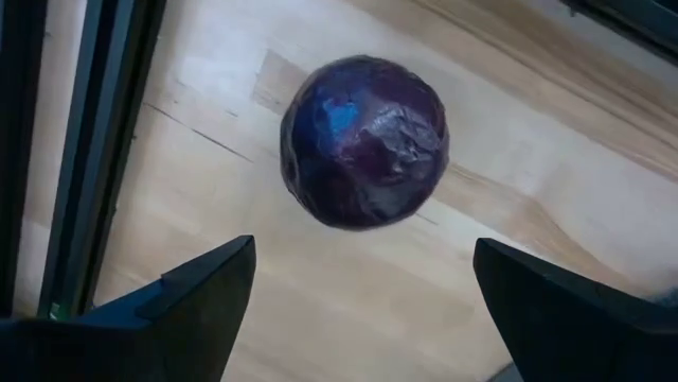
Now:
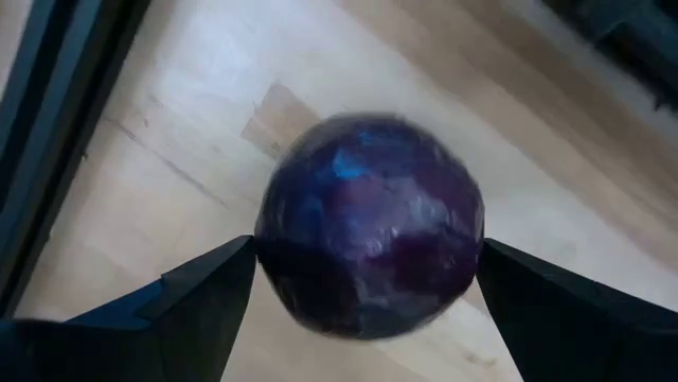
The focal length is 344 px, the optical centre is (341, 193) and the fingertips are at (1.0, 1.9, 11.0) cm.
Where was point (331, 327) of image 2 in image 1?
[342, 219]
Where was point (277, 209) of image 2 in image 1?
[286, 142]
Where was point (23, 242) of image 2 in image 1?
[100, 212]
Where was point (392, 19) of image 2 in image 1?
out of view
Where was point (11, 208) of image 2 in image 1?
[86, 191]
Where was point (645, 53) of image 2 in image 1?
out of view
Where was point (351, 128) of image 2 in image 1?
[326, 71]
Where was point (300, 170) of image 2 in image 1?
[295, 109]
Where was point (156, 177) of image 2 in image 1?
[190, 145]
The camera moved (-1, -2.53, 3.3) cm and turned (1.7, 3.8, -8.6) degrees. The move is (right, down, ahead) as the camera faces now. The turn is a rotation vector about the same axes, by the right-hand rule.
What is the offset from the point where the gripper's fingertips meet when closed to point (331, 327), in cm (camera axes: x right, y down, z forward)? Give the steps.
Same point in image 1: (342, 219)
Lens distortion: small
With the camera's turn undone = (342, 219) rotated by (-1.7, -3.8, 8.6) degrees = (315, 227)
Disparity in y = 227 - 327 = -100 px
Pixels from centre = 227 - 193 = 34 px
Depth = (focal length * move down - pixels from centre * move ahead) / disparity = (344 * (-2.53) - 34 * 3.3) / (-100) = (-870.32 - 112.2) / (-100) = -982.52 / (-100) = 9.8 cm
Right of the camera = (x - centre x) * depth / focal length = (331 - 341) * 9.8 / 344 = -0.3 cm
Down from the camera = (y - centre y) * depth / focal length = (327 - 193) * 9.8 / 344 = 3.8 cm
From the fingertips = (right, down, depth) - fingertips = (-0.3, 3.8, 9.8) - (1.0, 1.9, 11.0) = (-1.3, 1.9, -1.2) cm
Between the fingers? maybe
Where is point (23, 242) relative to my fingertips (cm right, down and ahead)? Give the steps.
Same point in image 1: (100, 212)
Lens distortion: small
With the camera's turn undone = (100, 212) rotated by (-1.7, -3.8, 8.6) degrees = (63, 184)
Disparity in y = 184 - 242 = -58 px
Pixels from centre = 184 - 193 = -9 px
Depth = (focal length * move down - pixels from centre * move ahead) / disparity = (344 * (-2.53) - (-9) * 3.3) / (-58) = (-870.32 - (-29.7)) / (-58) = -840.62 / (-58) = 14.5 cm
Right of the camera ~ -13.6 cm
Down from the camera ~ 2.1 cm
From the fingertips = (right, down, depth) - fingertips = (-13.6, 2.1, 14.5) - (1.0, 1.9, 11.0) = (-14.6, 0.2, 3.5) cm
Between the fingers? no
